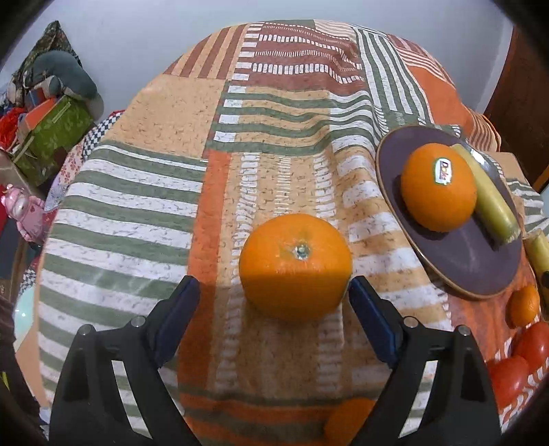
<question>Find the distance between the point at (x=436, y=108) and the camera. Answer in cm.</question>
<answer>22.0 cm.</answer>
<question>Find the distance between the point at (x=153, y=195) and the camera. Answer in cm.</question>
<answer>14.0 cm.</answer>
<question>Find the distance between the point at (x=372, y=57) and the camera. Answer in cm.</question>
<answer>26.0 cm.</answer>
<question>Find the distance between the point at (x=211, y=375) and the camera. Answer in cm.</question>
<answer>9.3 cm.</answer>
<question>Find the distance between the point at (x=223, y=342) and the camera. Answer in cm.</question>
<answer>10.5 cm.</answer>
<question>Find the distance between the point at (x=189, y=194) and the camera. Answer in cm.</question>
<answer>15.4 cm.</answer>
<question>is the point at (x=153, y=286) further away than 23 cm from cam
Return a boolean.</question>
<answer>False</answer>
